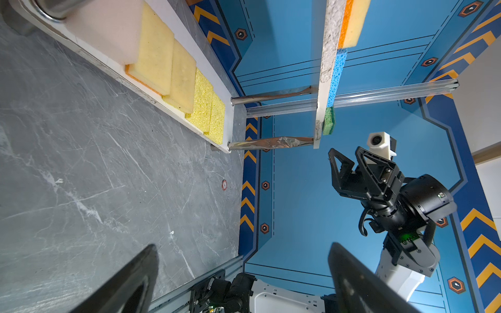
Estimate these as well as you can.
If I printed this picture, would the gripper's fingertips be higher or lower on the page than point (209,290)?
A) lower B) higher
B) higher
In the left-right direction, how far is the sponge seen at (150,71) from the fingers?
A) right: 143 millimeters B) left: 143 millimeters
B) left: 143 millimeters
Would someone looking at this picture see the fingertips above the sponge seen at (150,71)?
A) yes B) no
B) no
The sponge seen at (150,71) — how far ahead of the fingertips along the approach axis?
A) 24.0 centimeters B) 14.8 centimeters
A) 24.0 centimeters
